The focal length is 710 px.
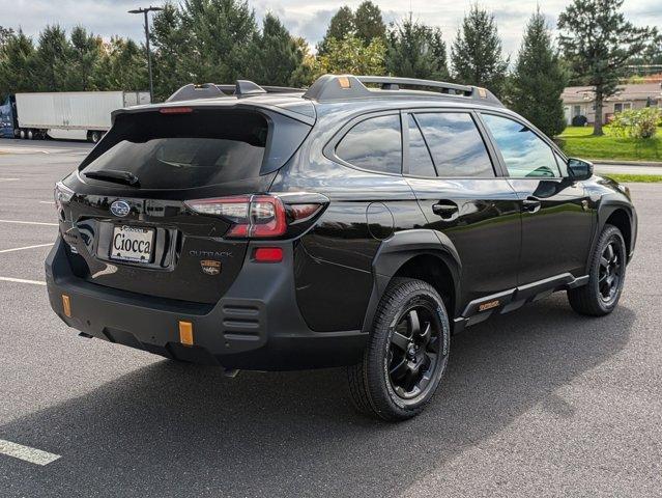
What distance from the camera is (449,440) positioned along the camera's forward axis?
3.51 m

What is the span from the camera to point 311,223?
10.6 feet

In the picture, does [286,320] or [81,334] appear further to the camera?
[81,334]

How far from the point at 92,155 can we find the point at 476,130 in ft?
7.65

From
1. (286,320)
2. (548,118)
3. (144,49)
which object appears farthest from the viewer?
(144,49)

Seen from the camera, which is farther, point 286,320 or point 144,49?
point 144,49

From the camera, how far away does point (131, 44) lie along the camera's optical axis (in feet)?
199

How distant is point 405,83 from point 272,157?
158 centimetres

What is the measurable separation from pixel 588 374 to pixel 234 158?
8.51 ft

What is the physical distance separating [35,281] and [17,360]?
103 inches

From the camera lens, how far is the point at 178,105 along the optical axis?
12.1ft

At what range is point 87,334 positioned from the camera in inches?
148

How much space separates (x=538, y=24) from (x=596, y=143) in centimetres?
739

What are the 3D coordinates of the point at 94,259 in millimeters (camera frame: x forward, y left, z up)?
(3691, 1224, -56)

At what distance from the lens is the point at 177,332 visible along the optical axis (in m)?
3.27

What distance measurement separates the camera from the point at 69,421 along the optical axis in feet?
12.4

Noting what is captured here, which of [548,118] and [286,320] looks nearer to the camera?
[286,320]

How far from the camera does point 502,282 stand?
4.46m

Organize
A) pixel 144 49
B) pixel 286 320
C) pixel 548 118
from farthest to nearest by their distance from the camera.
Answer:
pixel 144 49 > pixel 548 118 > pixel 286 320

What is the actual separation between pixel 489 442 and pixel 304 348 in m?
1.04

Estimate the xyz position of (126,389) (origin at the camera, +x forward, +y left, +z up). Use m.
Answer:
(4.27, 1.22, -0.84)

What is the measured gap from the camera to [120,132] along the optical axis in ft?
13.0

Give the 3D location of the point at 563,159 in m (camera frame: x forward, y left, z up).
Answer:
(5.28, -1.72, 0.66)
